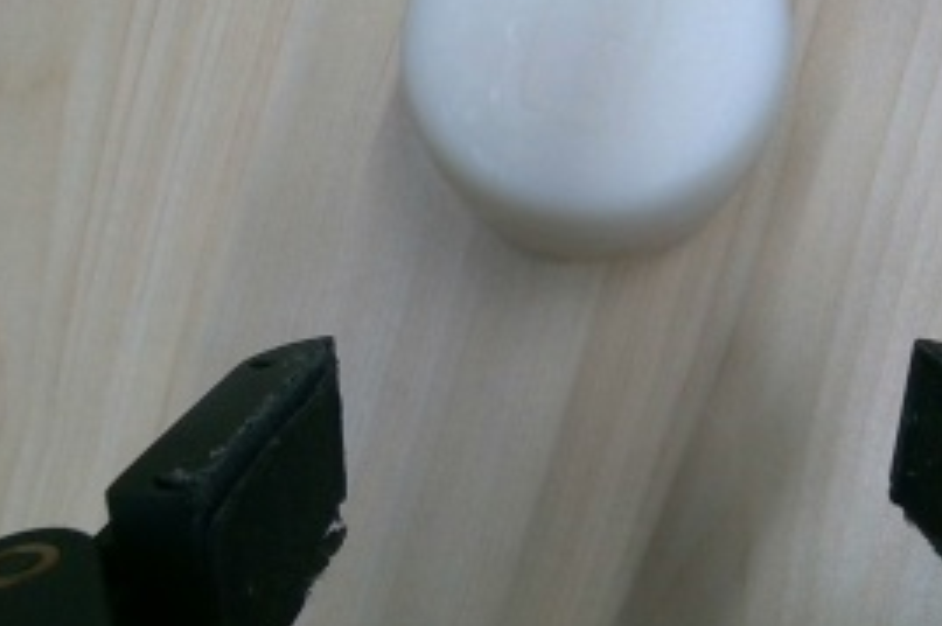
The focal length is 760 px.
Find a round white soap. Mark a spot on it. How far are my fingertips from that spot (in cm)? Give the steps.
Where the fingertips would meet: at (618, 386), depth: about 11.4 cm
Round white soap: at (597, 29), depth: about 11.9 cm
Forward = object depth - fingertip depth = 11.9 - 11.4 = 0.5 cm
Right of the fingertips: about -0.3 cm
Down from the fingertips: about -5.5 cm
Straight-line distance = sqrt(forward^2 + right^2 + down^2) = sqrt(0.5^2 + (-0.3)^2 + (-5.5)^2) = 5.5 cm
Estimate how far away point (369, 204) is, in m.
0.160
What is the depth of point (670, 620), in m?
0.150
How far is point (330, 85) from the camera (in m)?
0.162
